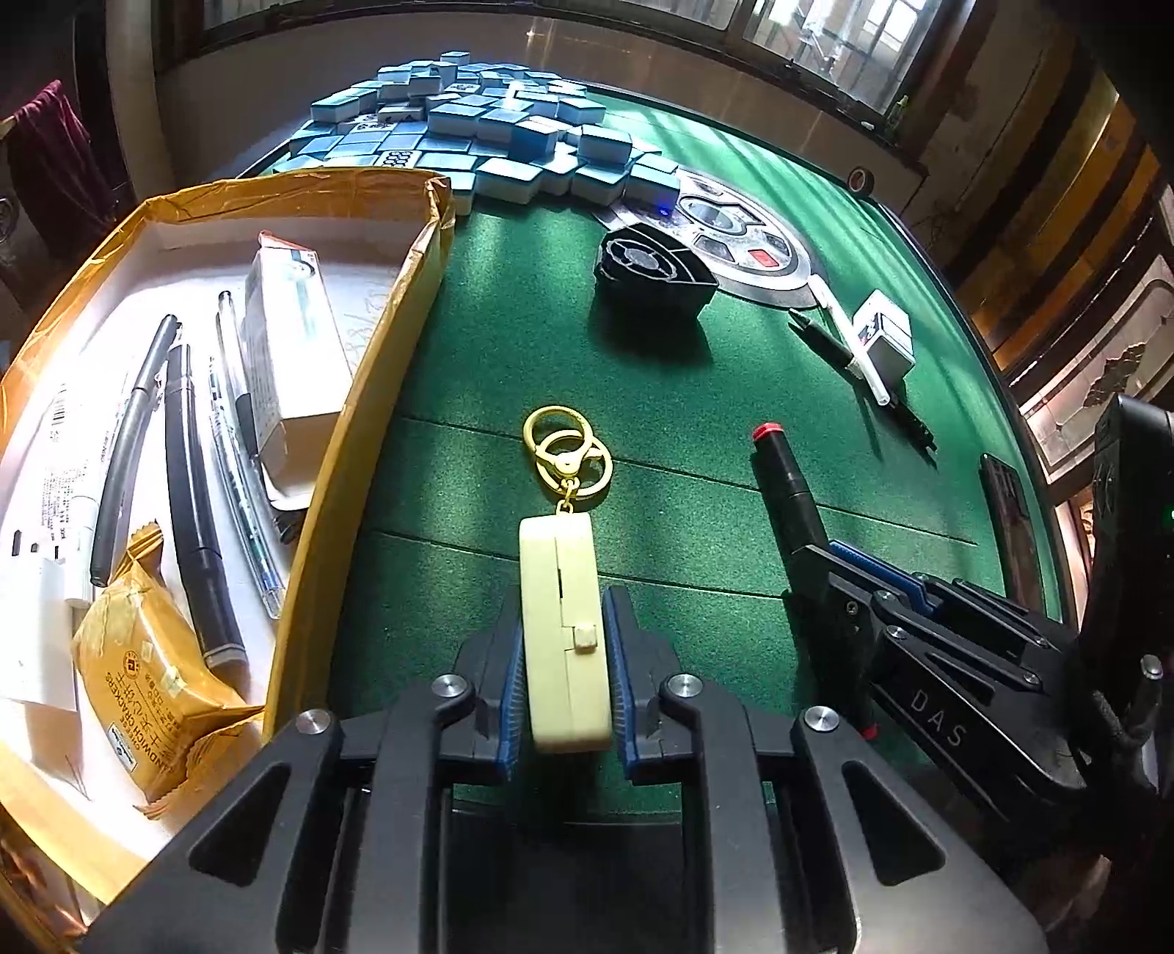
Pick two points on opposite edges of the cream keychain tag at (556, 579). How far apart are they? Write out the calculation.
Physical size ≈ 1.8 cm
Edges: (521, 579), (597, 579)
Apparent size = 597 − 521 = 76 px
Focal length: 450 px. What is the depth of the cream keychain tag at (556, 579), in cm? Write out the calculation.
Depth = focal length × physical size ÷ apparent size = 450 × 1.8 ÷ 76 = 10.7 cm
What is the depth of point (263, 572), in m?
0.12
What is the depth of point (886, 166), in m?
0.93
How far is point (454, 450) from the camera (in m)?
0.17
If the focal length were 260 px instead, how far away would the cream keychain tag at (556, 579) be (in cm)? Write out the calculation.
Depth = focal length × physical size ÷ apparent size = 260 × 1.8 ÷ 76 = 6.2 cm
